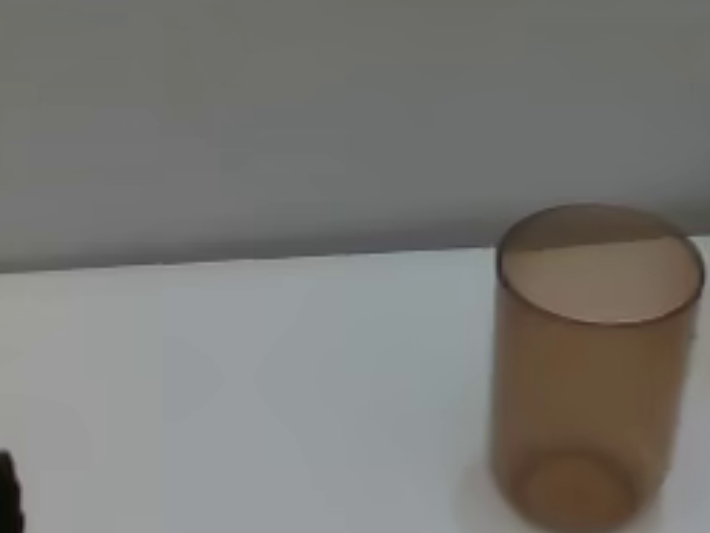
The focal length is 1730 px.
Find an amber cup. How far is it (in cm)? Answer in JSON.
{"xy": [597, 369], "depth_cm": 53.5}
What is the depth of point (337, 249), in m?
0.71
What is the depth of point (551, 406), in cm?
54.6
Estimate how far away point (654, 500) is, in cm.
58.5
